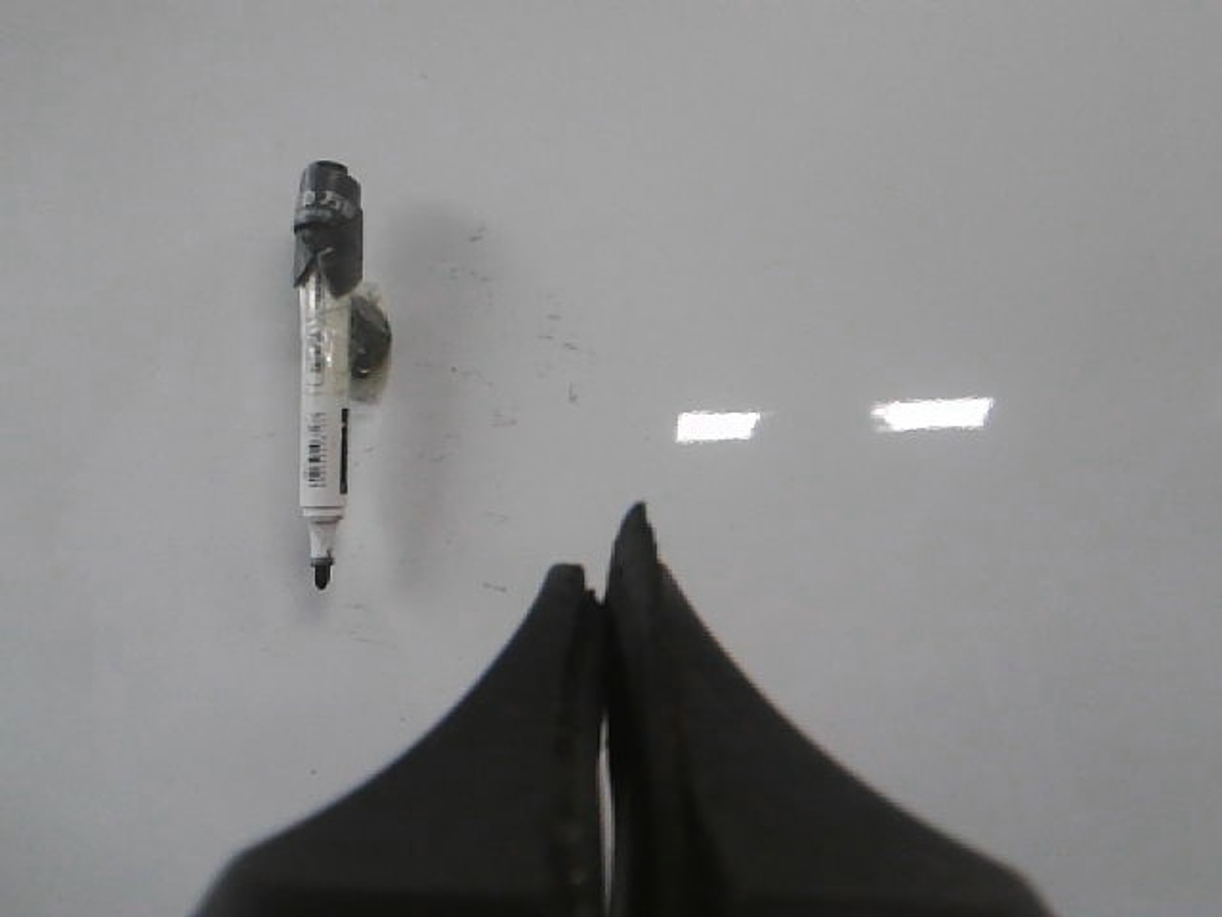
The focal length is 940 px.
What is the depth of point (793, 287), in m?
0.322
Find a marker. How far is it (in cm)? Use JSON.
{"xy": [329, 201], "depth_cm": 30.1}
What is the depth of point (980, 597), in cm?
30.7
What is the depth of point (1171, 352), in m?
0.311
